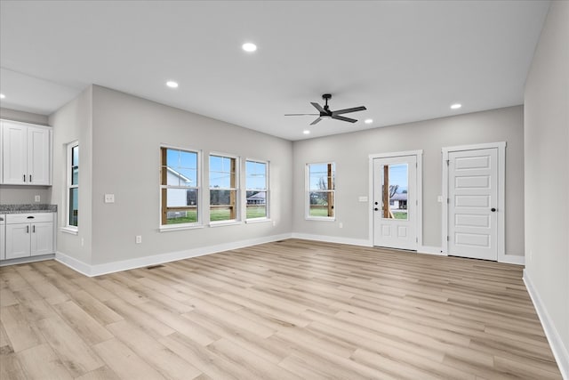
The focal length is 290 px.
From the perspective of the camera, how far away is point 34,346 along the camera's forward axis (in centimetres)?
230

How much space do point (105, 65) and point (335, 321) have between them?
409cm

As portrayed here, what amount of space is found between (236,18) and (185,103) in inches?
111

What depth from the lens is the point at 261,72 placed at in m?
3.91

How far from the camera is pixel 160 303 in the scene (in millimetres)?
3234

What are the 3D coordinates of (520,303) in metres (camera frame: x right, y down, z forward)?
(2.61, 1.26, 3.22)

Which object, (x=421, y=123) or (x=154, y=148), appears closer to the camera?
(x=154, y=148)

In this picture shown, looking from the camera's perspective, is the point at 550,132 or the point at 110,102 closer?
the point at 550,132

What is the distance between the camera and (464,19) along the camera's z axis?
8.93ft

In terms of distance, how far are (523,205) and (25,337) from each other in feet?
23.1

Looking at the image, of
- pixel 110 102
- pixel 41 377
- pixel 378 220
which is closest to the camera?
pixel 41 377

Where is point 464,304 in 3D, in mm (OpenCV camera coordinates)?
(1979, 1261, 3201)

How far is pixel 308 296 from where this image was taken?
346cm

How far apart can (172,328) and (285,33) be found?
303cm

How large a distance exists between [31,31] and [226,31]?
6.48ft

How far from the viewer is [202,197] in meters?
5.89

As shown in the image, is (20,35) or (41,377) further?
(20,35)

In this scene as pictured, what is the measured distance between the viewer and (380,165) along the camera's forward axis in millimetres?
6832

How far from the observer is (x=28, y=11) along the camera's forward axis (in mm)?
2633

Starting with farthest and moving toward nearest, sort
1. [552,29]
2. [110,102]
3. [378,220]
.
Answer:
[378,220], [110,102], [552,29]

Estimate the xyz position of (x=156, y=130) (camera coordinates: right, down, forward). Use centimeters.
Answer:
(-226, -106, 517)

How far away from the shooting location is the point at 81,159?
181 inches

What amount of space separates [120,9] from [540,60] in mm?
4096
